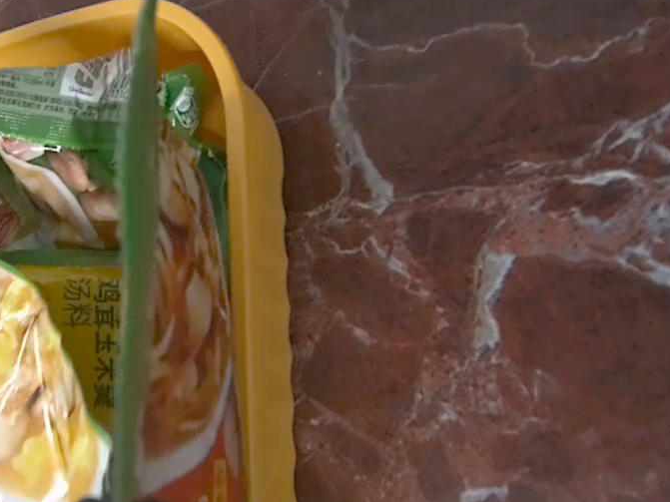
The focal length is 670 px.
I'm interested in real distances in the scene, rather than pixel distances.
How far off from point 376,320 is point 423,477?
0.047 m

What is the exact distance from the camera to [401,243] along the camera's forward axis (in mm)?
253

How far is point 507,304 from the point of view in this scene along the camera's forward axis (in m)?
0.243

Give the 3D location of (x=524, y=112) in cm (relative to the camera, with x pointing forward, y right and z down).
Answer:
(24.4, 5.7, -4.3)

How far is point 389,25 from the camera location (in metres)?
0.258

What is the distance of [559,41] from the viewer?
24.2 cm

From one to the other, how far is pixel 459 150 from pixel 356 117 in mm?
36

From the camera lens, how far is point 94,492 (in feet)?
0.654

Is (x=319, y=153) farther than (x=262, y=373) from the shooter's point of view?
Yes

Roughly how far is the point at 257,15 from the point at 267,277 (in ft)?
0.358

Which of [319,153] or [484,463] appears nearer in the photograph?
[484,463]

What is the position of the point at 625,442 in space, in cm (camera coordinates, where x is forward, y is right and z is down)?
(23.3, 7.5, 4.7)

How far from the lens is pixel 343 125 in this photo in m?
0.261

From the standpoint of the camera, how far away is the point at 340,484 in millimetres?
255

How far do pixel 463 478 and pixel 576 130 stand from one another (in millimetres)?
107

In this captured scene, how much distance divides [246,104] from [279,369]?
0.287ft

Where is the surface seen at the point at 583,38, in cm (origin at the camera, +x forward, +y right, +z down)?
(24.0, 7.4, -6.4)

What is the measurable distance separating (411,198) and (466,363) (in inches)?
2.05

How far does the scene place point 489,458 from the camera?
243mm

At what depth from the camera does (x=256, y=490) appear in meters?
0.213
